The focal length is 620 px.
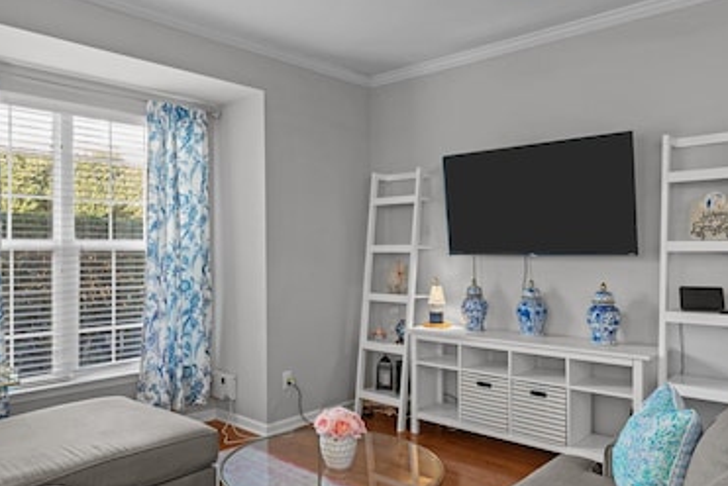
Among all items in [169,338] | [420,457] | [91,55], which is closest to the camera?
[420,457]

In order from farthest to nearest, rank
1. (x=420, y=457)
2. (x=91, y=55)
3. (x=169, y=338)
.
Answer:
(x=169, y=338)
(x=91, y=55)
(x=420, y=457)

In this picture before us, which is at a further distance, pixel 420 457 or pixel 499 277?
pixel 499 277

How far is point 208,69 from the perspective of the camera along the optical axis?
3.94 metres

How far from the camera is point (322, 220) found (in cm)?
472

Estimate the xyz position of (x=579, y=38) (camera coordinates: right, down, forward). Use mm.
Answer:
(1359, -1303, 4125)

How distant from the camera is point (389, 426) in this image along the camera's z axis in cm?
464

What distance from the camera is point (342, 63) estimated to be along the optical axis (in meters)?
4.79

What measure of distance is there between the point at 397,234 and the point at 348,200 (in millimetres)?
493

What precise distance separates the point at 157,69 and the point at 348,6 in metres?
1.21

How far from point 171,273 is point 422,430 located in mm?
2111

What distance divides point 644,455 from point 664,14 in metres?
2.89

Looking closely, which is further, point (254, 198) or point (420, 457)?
point (254, 198)

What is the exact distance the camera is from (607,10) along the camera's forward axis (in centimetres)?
393

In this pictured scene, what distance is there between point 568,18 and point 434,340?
7.27 ft

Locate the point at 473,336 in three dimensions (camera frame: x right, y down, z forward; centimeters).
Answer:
(71, 62, 412)

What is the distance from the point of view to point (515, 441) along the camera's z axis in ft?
12.9

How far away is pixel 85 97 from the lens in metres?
3.91

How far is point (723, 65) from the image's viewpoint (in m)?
3.61

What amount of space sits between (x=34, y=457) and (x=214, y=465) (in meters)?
0.81

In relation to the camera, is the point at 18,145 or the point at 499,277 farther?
the point at 499,277

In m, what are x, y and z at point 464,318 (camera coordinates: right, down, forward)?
(0.70, 0.54, 4.45)

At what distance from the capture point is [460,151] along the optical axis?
4.64 m
